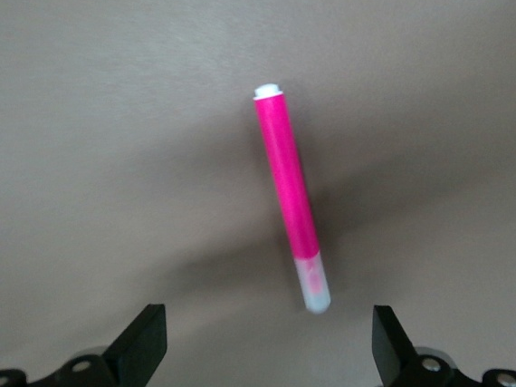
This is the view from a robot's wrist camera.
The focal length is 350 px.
**What's the pink marker's width?
(A) 3.6 in
(B) 2.0 in
(C) 0.6 in
(D) 1.1 in**
C

**real length of the pink marker?
(A) 0.5 in
(B) 1.1 in
(C) 2.3 in
(D) 5.1 in**
D

**Looking at this photo, what's the depth of the pink marker?
(A) 7.0 in
(B) 4.4 in**
A

